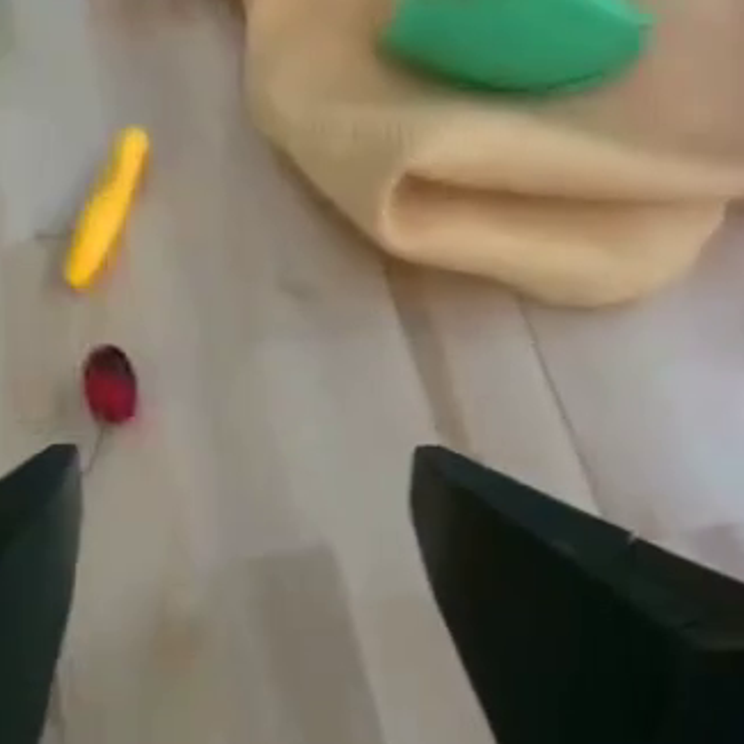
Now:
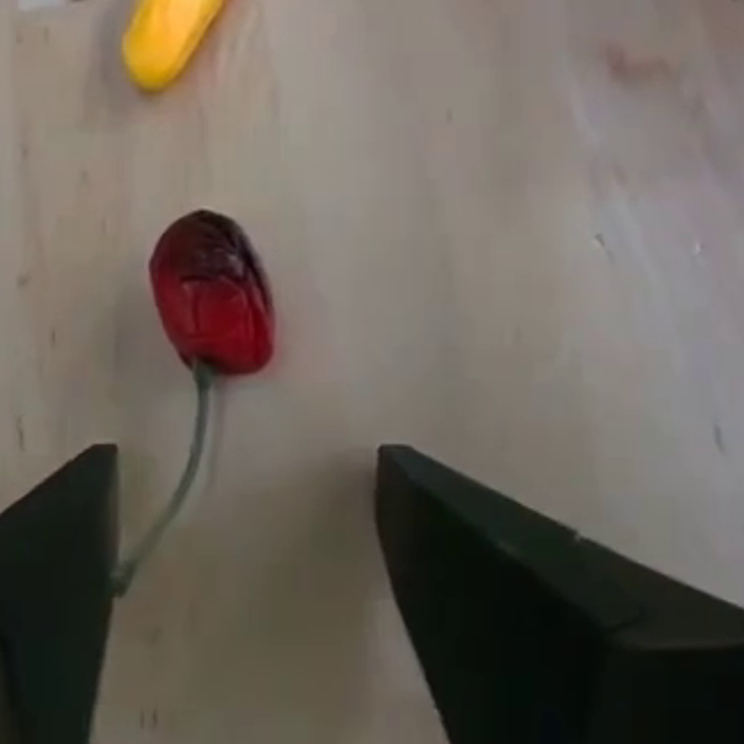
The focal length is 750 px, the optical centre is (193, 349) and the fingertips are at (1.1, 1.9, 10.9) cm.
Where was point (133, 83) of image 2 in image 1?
[68, 287]
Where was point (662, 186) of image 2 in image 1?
[311, 342]
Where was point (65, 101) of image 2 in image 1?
[31, 293]
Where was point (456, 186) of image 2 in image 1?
[222, 340]
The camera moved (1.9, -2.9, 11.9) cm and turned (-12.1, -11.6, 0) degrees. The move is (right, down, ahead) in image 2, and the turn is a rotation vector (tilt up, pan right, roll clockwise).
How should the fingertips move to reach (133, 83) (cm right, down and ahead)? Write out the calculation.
Same point in image 1: (68, 287)
Lens distortion: small
Corrected for the turn = (68, 287) rotated by (12.1, 11.6, 0) degrees = (220, 124)
Parallax in x = 220 - 133 = 87 px
Pixels from centre = 220 - 193 = 27 px
Depth = (focal length × move right - pixels from centre × move ahead) / parallax = (750 × 1.9 - 27 × 11.9) / 87 = (1425 - 321.3) / 87 = 1103.7 / 87 = 12.7 cm
Right of the camera = (x - centre x) × depth / focal length = (133 - 193) × 12.7 / 750 = -1.0 cm
Down from the camera = (y - centre y) × depth / focal length = (83 - 349) × 12.7 / 750 = -4.5 cm
From the fingertips = (right, down, depth) - fingertips = (-1.0, -4.5, 12.7) - (1.1, 1.9, 10.9) = (-2.1, -6.4, 1.8) cm
Is that point where the fingertips would close? no
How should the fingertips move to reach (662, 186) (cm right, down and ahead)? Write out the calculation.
Same point in image 1: (311, 342)
Lens distortion: small
Corrected for the turn = (311, 342) rotated by (12.1, 11.6, 0) degrees = (480, 175)
Parallax in x = 480 - 662 = -182 px
Pixels from centre = 480 - 193 = 287 px
Depth = (focal length × move right - pixels from centre × move ahead) / parallax = (750 × 1.9 - 287 × 11.9) / (-182) = (1425 - 3415.3) / (-182) = -1990.3 / (-182) = 10.9 cm
Right of the camera = (x - centre x) × depth / focal length = (662 - 193) × 10.9 / 750 = 6.8 cm
Down from the camera = (y - centre y) × depth / focal length = (186 - 349) × 10.9 / 750 = -2.4 cm
From the fingertips = (right, down, depth) - fingertips = (6.8, -2.4, 10.9) - (1.1, 1.9, 10.9) = (5.7, -4.3, 0.0) cm
Is that point where the fingertips would close? no
